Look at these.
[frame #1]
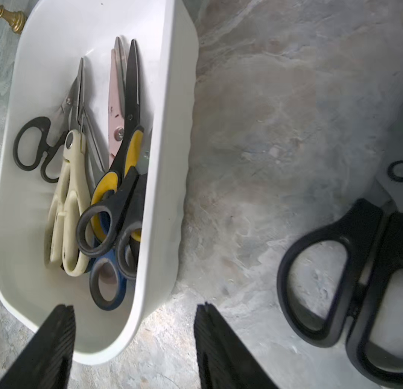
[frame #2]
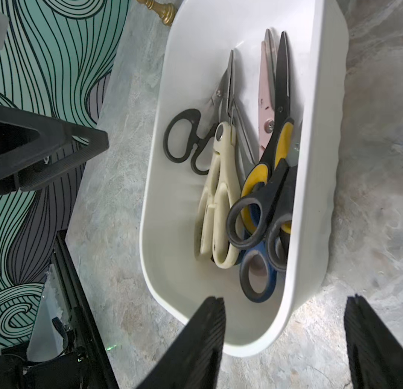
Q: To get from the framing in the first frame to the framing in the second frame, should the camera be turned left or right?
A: Left
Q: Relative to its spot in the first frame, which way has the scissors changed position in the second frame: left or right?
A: Right
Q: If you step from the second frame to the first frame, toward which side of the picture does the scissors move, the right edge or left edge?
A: Left edge
